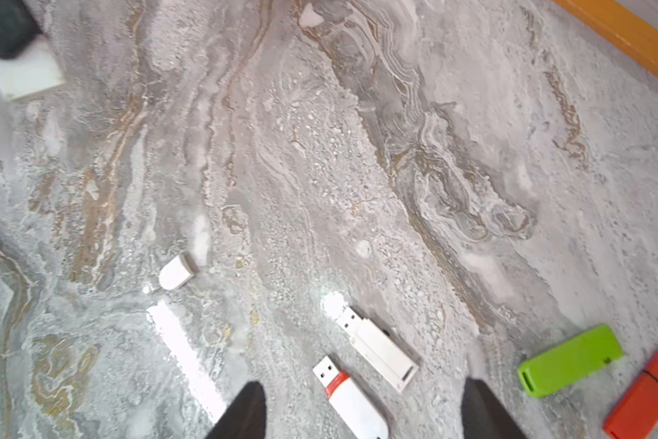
Depth-wise, along the approach, the small white cap lies in front of the fingers by 6.1 cm.
For the jaws to point directly at the small white cap, the camera frame direction is up.
Aligning the TCP with the small white cap requires a shift to the left.
